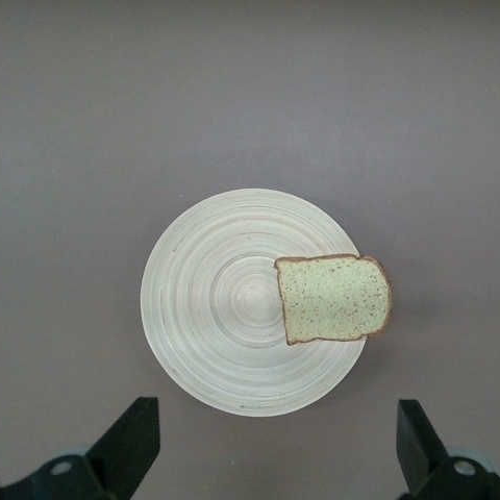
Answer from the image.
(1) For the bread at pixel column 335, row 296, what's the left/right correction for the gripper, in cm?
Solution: 4.7 right
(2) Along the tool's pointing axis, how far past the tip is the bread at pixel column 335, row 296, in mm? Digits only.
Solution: 334
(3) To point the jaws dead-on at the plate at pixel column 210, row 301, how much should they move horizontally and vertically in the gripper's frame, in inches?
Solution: 4.7 left / 1.4 down
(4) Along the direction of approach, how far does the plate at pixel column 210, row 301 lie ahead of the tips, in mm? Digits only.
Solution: 385
